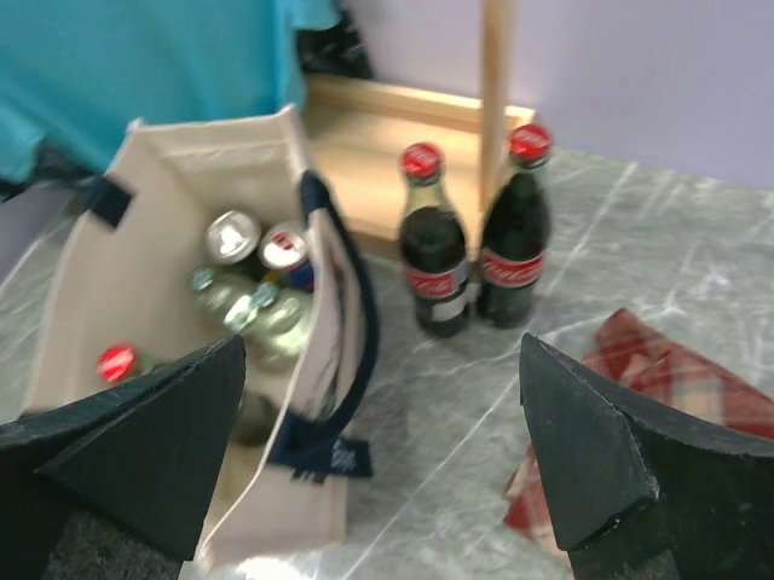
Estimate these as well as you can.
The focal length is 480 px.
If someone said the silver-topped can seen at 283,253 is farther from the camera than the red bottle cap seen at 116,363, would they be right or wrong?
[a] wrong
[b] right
b
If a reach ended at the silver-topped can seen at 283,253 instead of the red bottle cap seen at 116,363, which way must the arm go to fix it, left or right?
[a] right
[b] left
b
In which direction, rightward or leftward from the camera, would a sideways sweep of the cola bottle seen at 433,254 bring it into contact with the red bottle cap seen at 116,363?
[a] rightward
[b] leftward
b
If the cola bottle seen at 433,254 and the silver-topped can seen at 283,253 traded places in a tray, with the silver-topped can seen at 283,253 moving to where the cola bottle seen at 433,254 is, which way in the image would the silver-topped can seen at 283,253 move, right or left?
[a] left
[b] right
b
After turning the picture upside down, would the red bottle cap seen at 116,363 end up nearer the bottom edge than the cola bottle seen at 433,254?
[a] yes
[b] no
b
